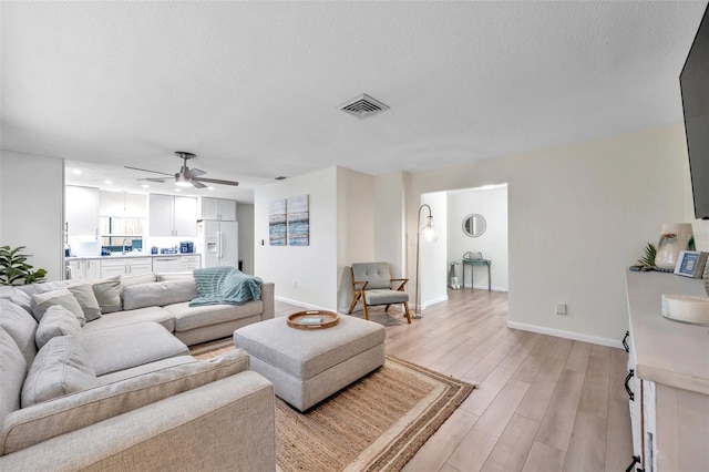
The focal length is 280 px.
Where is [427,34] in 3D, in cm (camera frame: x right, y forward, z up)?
(40, 154, 110)

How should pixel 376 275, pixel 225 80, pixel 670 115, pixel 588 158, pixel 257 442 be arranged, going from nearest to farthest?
pixel 257 442
pixel 225 80
pixel 670 115
pixel 588 158
pixel 376 275

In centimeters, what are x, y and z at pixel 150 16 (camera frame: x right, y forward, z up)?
(-102, 140, 110)

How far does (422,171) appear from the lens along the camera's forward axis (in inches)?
181

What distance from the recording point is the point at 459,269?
22.8 ft

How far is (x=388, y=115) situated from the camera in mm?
2527

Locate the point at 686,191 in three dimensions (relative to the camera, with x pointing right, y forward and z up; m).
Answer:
(3.15, 2.66, 0.43)

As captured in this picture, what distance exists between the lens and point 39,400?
3.13ft

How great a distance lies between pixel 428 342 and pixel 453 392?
1.05m

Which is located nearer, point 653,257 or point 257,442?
point 257,442

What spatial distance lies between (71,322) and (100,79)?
1670mm

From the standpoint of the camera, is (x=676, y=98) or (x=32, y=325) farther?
(x=676, y=98)

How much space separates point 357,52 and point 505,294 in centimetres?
579

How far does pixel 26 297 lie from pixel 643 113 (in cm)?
538

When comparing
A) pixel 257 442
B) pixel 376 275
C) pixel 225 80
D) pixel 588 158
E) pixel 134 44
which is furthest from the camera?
pixel 376 275

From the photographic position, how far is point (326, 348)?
2049 mm

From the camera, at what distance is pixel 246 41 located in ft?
5.22

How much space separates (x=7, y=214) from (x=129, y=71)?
3.15 metres

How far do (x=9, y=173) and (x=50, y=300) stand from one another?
256 cm

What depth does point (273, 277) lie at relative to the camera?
5578 mm

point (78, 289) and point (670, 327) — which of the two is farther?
point (78, 289)

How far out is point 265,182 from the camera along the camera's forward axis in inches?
215

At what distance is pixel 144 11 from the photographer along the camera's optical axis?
1371 millimetres
